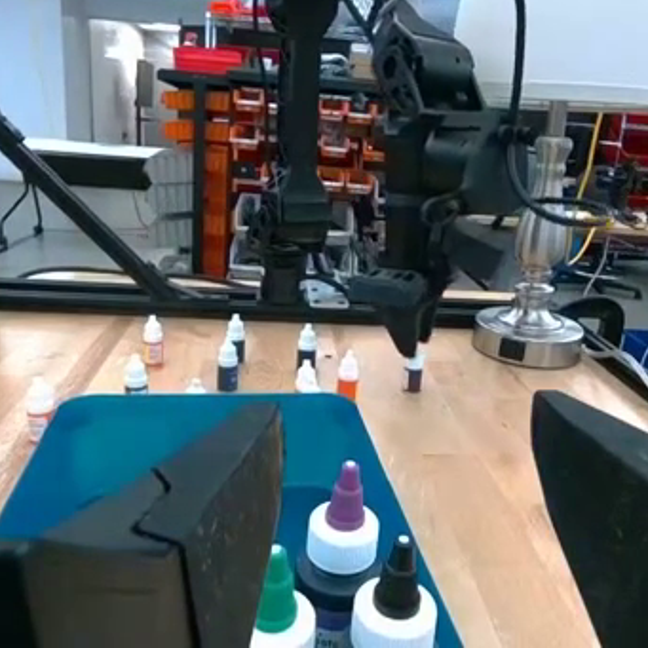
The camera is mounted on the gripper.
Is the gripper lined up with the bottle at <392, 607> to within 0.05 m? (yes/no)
No.
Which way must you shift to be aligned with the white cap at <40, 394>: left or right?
left
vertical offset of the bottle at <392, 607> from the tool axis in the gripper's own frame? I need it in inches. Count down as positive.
4.1
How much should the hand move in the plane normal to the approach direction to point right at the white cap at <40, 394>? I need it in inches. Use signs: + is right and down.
-9.5, 6.5
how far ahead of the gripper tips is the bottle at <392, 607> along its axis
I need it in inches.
2.2
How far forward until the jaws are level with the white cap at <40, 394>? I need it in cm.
31.0
